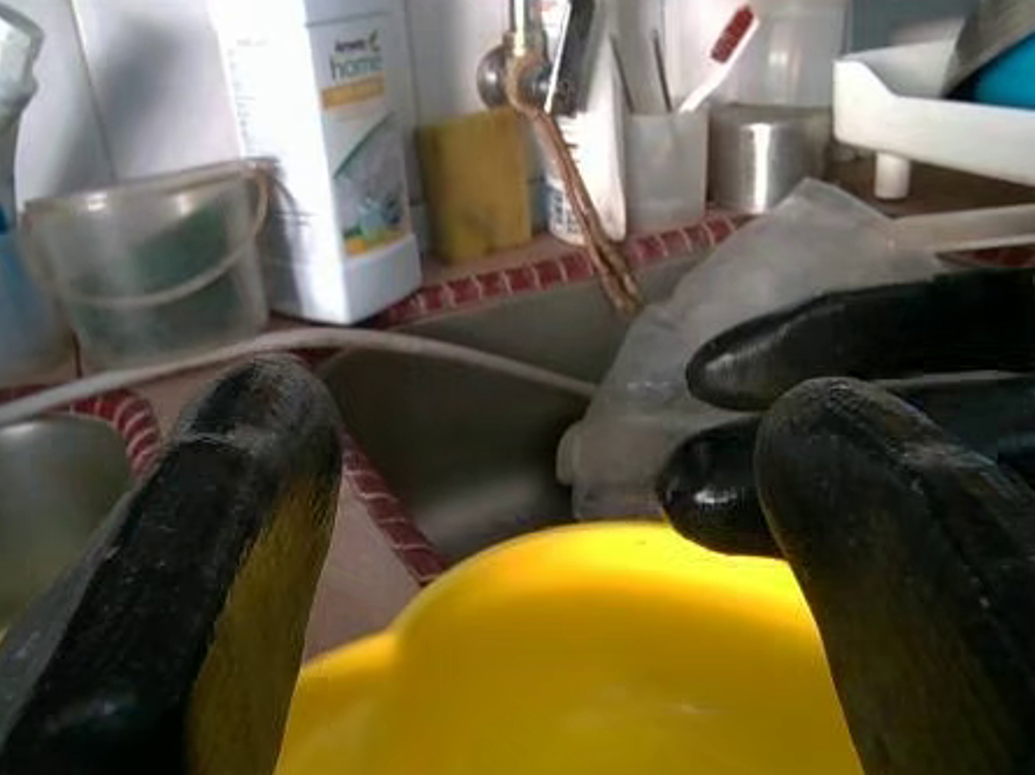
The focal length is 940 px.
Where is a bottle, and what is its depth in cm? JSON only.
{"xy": [298, 15], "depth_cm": 46.0}
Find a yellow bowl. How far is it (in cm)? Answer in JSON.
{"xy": [598, 715], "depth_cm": 19.8}
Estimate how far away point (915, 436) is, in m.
0.083
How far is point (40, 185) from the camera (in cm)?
52.4
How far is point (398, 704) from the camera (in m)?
0.181
